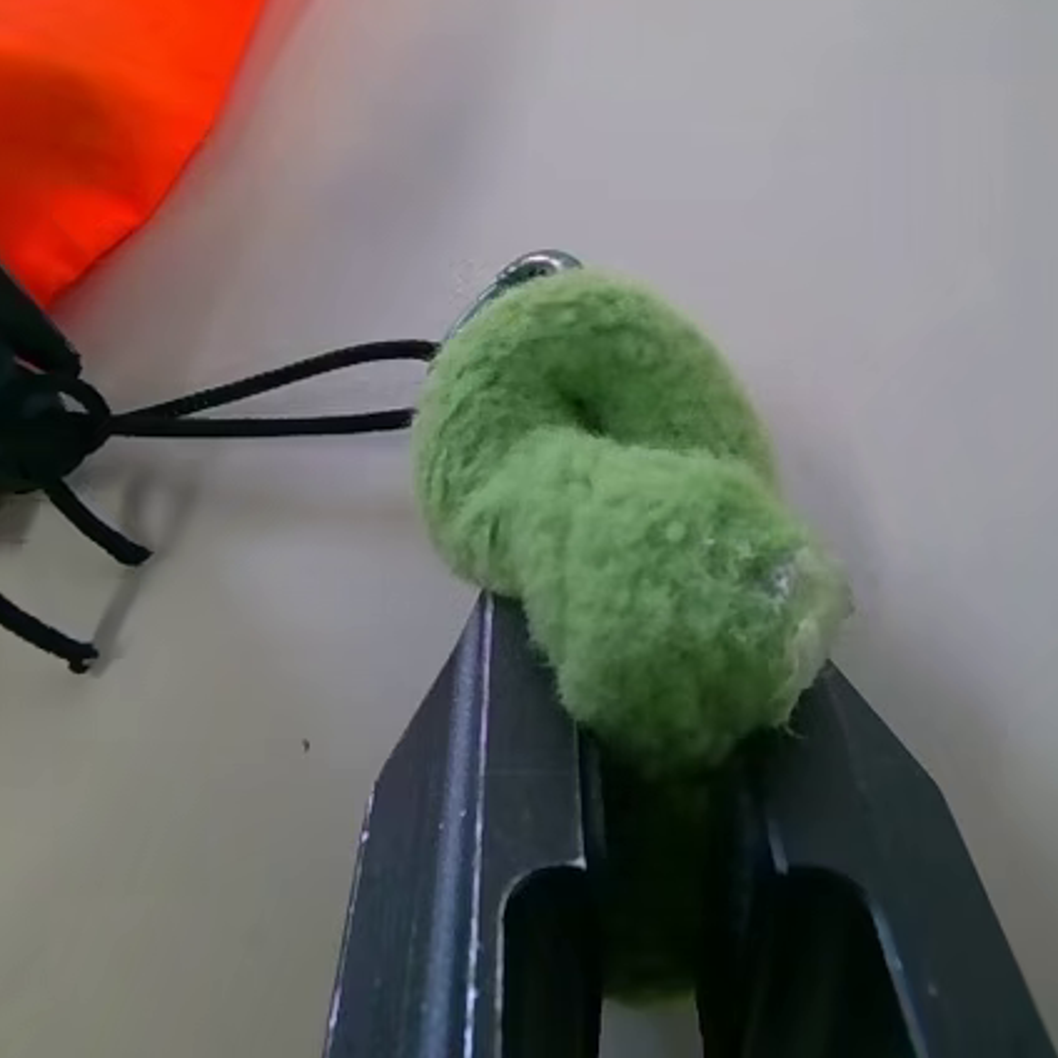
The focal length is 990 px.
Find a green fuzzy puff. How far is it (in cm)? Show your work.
Location: (597, 487)
Opposite edges: (548, 654), (816, 545)
Size in pixels = sqrt((816 - 548)^2 + (654 - 545)^2) = 289 px
Actual size ≈ 2.0 cm
Depth = focal length * actual size / size in pixels = 990 * 2.0 / 289 = 6.9 cm
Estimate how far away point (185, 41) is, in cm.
17.8
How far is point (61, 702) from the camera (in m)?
0.113
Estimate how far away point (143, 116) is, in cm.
16.2
